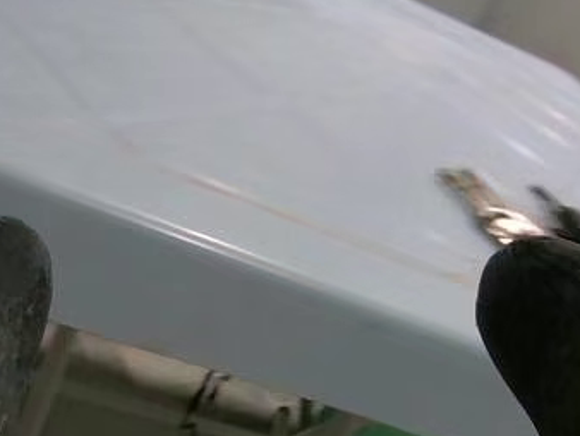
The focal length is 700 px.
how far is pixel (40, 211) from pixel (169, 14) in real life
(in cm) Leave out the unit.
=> 22.8
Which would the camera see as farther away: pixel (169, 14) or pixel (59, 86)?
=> pixel (169, 14)
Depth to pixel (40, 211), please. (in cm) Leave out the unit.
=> 17.0
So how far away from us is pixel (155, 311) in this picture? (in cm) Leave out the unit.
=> 18.6
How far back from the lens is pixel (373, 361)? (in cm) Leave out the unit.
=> 20.5
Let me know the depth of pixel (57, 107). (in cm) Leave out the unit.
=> 21.4
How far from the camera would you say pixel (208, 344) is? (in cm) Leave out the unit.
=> 19.3
